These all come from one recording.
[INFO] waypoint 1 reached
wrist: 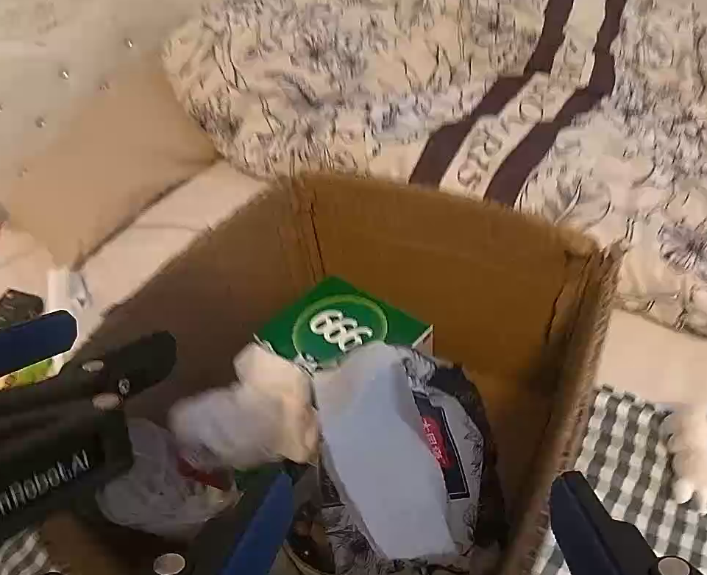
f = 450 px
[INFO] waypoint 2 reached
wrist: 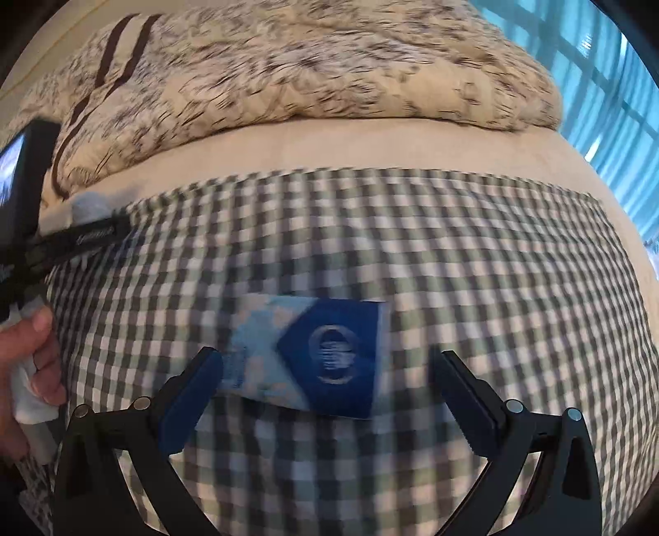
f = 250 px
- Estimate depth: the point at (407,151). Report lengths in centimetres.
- Close to 21.6 cm.
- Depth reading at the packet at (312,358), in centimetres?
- About 10.3 cm from the camera.
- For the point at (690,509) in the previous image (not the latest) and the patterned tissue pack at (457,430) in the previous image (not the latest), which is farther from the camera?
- The point at (690,509) in the previous image (not the latest), by depth.
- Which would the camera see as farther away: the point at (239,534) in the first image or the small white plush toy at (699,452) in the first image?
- The small white plush toy at (699,452) in the first image.
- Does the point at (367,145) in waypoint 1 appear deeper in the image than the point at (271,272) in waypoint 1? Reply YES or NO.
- YES
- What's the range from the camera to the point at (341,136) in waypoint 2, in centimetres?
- It's roughly 23.5 cm from the lens.
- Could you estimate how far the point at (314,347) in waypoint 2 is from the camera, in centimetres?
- 10.5 cm from the camera.
